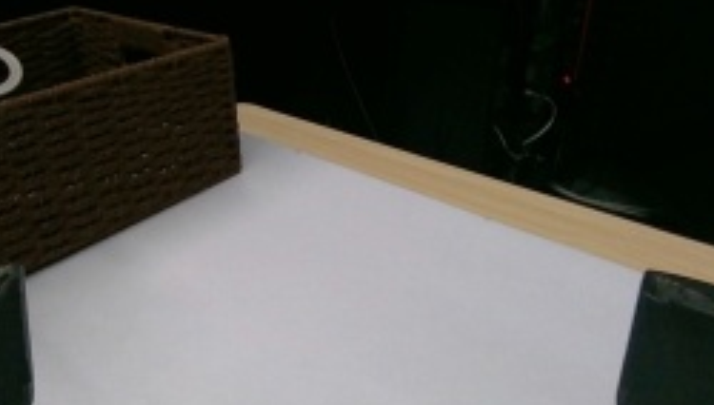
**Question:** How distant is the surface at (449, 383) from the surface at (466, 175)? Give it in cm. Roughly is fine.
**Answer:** Best guess: 29 cm.

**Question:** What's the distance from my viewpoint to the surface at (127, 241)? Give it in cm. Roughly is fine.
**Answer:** 47 cm, roughly.

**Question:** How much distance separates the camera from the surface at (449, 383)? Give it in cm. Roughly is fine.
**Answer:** Depth: 34 cm.

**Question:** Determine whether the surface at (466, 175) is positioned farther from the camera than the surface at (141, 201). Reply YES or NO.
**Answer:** YES.

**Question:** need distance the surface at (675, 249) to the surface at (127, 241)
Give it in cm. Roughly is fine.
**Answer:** About 41 cm.

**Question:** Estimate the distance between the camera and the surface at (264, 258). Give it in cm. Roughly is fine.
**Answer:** Estimated at 44 cm.

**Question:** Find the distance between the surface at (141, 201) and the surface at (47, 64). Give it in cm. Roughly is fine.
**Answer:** I get 26 cm.

